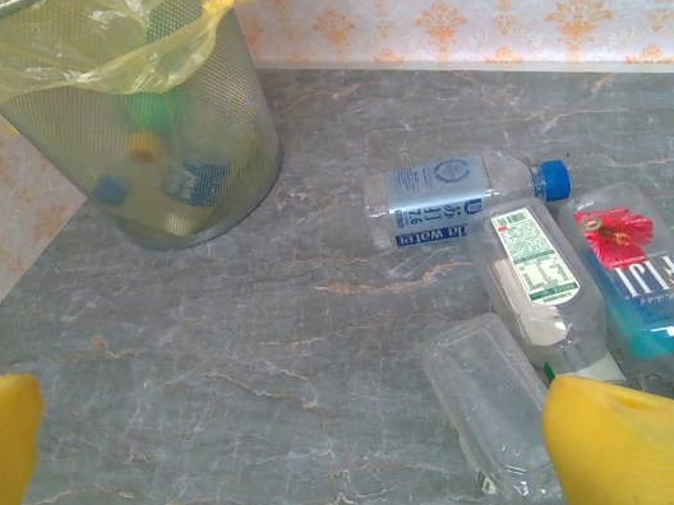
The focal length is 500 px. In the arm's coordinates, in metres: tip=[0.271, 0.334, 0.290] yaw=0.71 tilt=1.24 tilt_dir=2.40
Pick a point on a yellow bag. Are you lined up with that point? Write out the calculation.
Yellow bag: at (123, 64)
Where the gripper would land if lowered straight down: below the image
Offset right in the image ≈ -0.140 m
Offset up in the image ≈ 0.276 m
Image right, in the arm's axes = (cos(yaw), sin(yaw)) = (cos(0.71), sin(0.71)) = (0.758, 0.652)
Image up, in the arm's axes = (-sin(yaw), cos(yaw)) = (-0.652, 0.758)
Move = offset right · image right + offset up · image up = -0.140 · (0.758, 0.652) + 0.276 · (-0.652, 0.758) = (-0.286, 0.118) m
Target = tip + move = (0.271, 0.334) + (-0.286, 0.118) = (-0.015, 0.452) m
Distance to move = √((-0.286)² + 0.118²) = 0.309 m
Lined up (within 0.02 m)? 0.309 ≥ 0.02, so no
